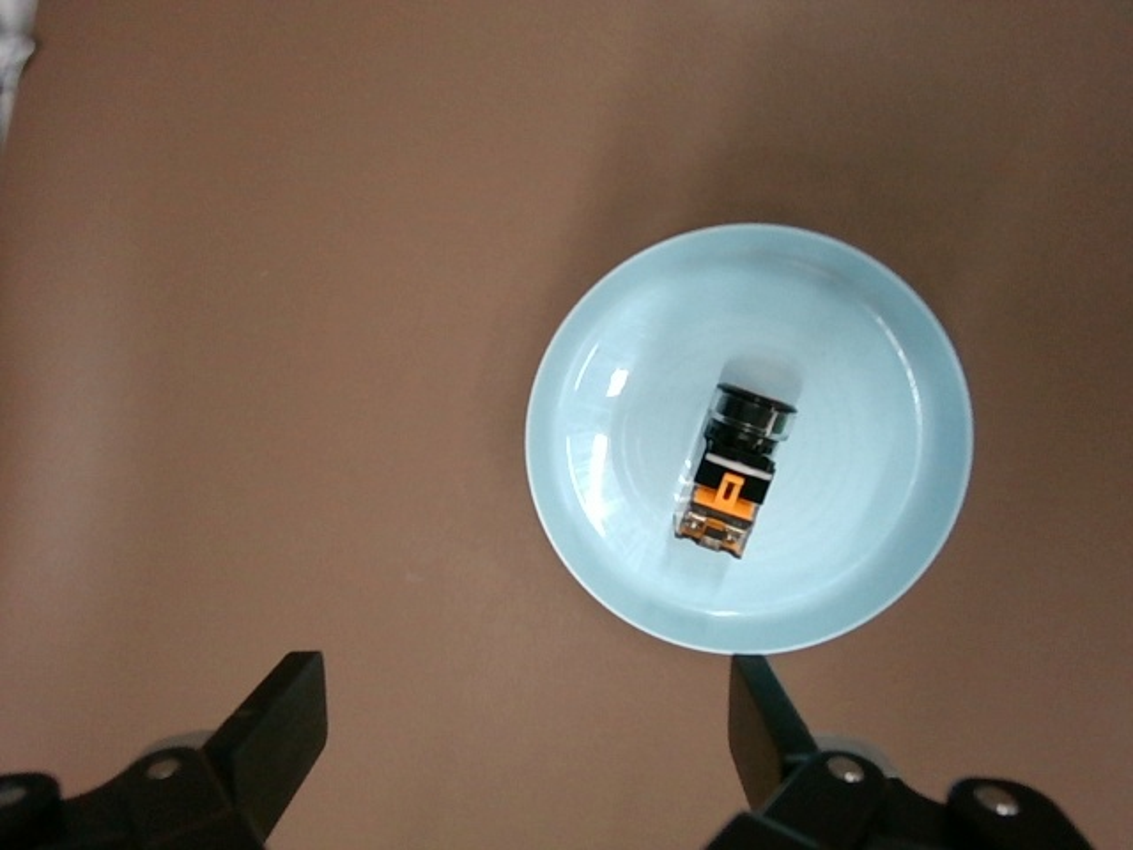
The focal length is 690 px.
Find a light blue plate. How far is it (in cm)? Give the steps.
Location: (785, 314)
Edges: (526, 439), (971, 439)
Size in the image = 971 - 526 = 445 px
Physical size: about 18.6 cm
Distance from the camera = focal length * physical size / size in the image = 690 * 18.6 / 445 = 28.8 cm
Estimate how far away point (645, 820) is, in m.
0.345
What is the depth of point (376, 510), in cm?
34.0
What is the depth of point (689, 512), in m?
0.292
